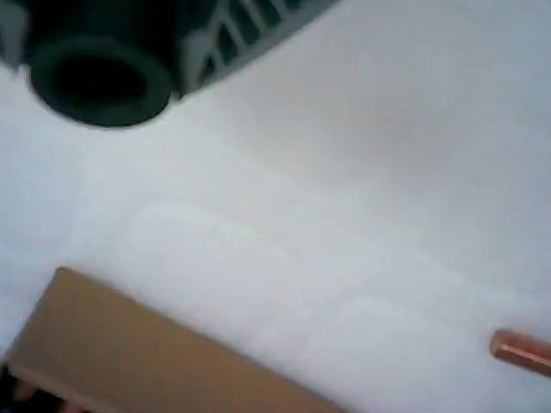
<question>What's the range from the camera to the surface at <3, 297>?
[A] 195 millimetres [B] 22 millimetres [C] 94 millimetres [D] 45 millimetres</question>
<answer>[A] 195 millimetres</answer>
